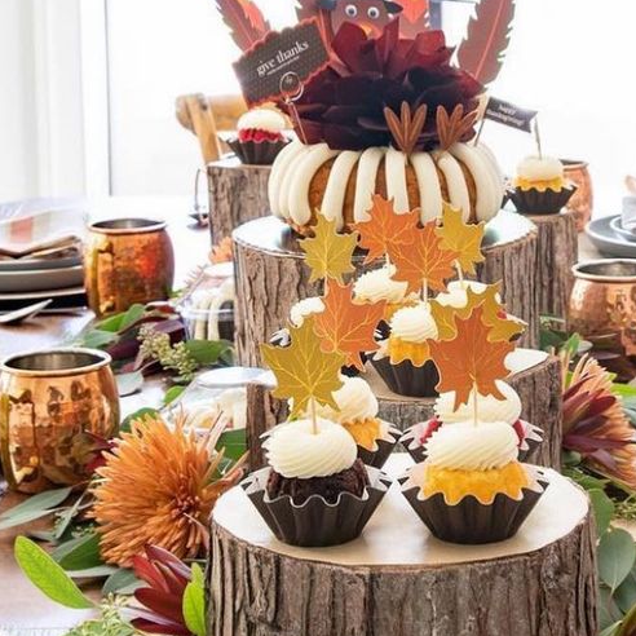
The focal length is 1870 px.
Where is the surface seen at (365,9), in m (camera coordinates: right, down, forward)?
(0.04, -0.25, 1.51)

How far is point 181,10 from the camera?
13.7 ft

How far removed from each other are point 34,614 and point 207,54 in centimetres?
314

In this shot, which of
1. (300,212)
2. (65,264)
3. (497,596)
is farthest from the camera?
(65,264)

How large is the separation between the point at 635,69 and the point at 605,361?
102 inches

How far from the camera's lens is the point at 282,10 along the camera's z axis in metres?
4.20

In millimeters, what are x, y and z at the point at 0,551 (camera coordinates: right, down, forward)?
(-215, 159, 1274)

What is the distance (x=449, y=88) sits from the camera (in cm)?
139

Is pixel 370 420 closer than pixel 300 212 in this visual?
Yes

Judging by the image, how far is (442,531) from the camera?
0.84 metres

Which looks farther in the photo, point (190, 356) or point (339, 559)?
point (190, 356)

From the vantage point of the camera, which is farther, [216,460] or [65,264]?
[65,264]

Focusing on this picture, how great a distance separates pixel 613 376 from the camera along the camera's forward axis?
1445 mm

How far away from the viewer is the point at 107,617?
963 millimetres

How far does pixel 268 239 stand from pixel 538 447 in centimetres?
40

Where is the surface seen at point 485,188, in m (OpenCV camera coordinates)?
(0.13, -0.10, 1.43)

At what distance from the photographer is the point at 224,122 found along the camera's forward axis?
11.1ft

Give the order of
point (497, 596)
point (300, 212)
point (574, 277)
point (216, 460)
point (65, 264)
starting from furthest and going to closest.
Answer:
point (65, 264) → point (574, 277) → point (300, 212) → point (216, 460) → point (497, 596)

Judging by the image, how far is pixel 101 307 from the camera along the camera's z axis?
6.51ft

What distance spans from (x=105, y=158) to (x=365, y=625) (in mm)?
3461

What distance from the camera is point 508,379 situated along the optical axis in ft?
3.76

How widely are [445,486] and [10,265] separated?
4.73 ft

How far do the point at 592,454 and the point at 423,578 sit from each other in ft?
1.80
